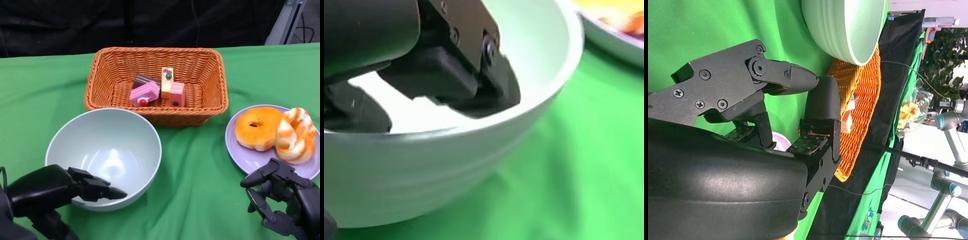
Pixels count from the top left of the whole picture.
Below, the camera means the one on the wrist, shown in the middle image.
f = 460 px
[request] Measure the surface at (416, 223) to the surface at (623, 102), straight line.
[reply] 20.0cm
[request] Which object, the surface at (623, 102) or the surface at (436, 217), has more distance to the camera?
[reply] The surface at (623, 102)
[request] Check: the surface at (416, 223) nearer than 13cm to camera?
[reply] No
